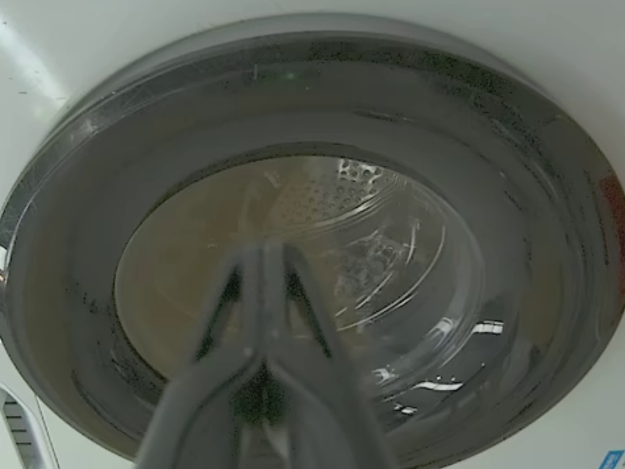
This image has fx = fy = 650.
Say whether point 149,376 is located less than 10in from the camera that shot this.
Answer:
no
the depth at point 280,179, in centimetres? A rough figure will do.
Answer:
Somewhere near 51cm.
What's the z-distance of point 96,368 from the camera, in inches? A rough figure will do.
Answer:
I'd say 22in.
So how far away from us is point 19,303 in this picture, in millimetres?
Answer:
Maybe 470mm.
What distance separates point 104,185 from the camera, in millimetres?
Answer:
It's about 418mm away.
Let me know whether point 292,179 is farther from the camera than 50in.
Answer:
no
